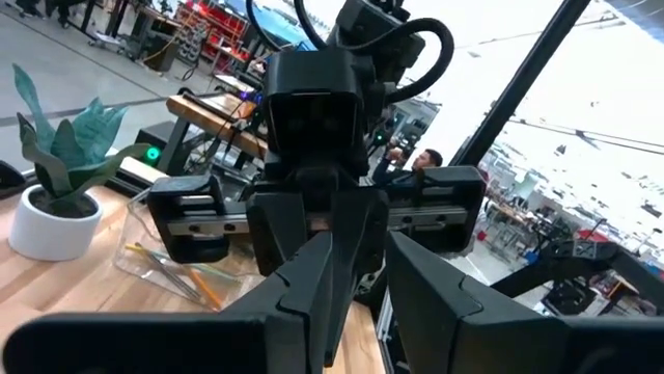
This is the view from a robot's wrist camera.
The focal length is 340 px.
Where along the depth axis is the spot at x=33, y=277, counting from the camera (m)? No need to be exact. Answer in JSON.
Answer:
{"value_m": 0.4}
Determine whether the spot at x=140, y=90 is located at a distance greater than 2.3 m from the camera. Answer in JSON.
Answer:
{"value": true}
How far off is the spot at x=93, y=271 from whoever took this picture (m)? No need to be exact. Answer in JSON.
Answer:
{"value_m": 0.5}
